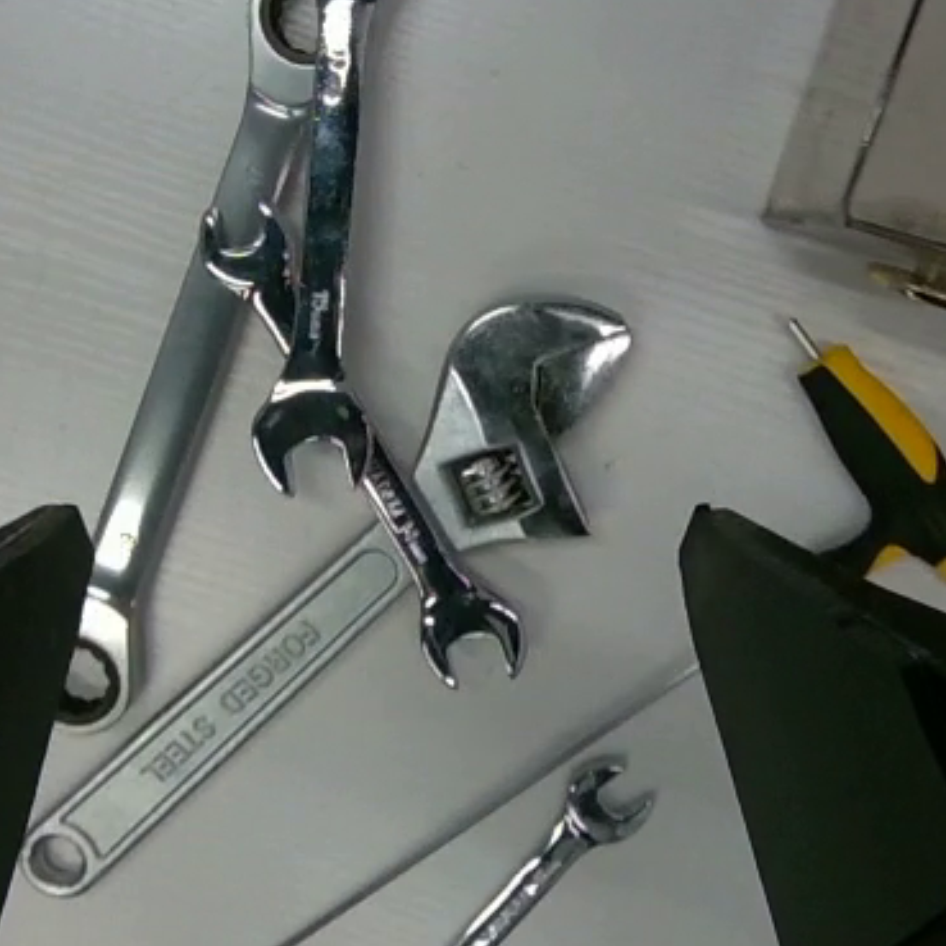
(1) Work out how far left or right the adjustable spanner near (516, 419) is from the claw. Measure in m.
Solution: Laterally, the adjustable spanner near (516, 419) lies away from the gripper tips by 0.036 meters right.
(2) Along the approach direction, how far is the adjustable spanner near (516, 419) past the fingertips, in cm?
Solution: Only counting the approach direction, the adjustable spanner near (516, 419) is forward of the fingertip plane by 8.7 centimeters.
